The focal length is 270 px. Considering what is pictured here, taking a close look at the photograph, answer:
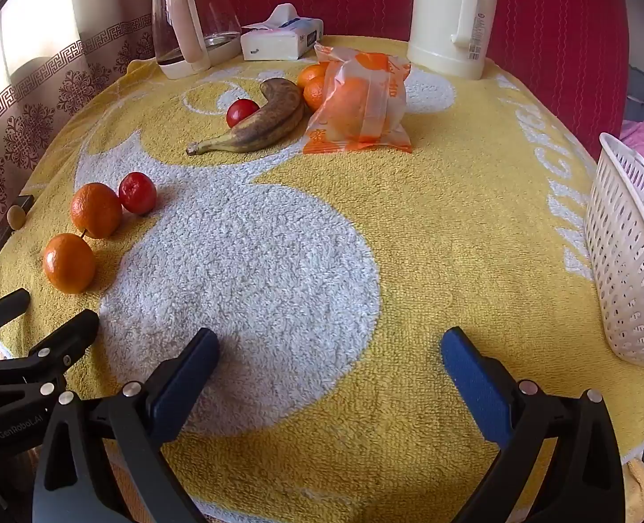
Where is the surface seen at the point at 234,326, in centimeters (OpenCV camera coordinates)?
(-3.9, 2.9, 11.5)

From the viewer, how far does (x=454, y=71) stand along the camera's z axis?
0.930 feet

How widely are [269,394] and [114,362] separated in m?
0.08

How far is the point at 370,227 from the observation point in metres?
0.14

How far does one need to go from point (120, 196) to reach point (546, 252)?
27.9 cm

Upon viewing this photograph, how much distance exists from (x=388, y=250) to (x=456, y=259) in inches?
1.46

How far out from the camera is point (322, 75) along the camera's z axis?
0.20 meters

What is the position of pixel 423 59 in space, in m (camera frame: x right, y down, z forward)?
(0.146, -0.291, 0.296)

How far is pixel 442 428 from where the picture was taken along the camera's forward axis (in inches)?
3.36

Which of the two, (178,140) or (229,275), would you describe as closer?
(229,275)

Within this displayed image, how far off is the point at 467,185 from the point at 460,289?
0.269 feet

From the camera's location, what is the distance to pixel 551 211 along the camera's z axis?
148 millimetres

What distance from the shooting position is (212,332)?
0.11m

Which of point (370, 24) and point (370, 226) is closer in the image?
point (370, 226)

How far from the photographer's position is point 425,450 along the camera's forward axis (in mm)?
81

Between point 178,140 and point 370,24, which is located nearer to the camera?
point 178,140

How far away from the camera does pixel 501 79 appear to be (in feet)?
0.97

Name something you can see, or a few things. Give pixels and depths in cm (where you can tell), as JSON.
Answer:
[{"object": "red fruit", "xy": [138, 193], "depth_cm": 14.3}, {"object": "brown-spotted banana", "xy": [260, 124], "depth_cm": 17.1}, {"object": "white plastic basket", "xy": [633, 257]}, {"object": "glass kettle", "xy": [193, 21]}]
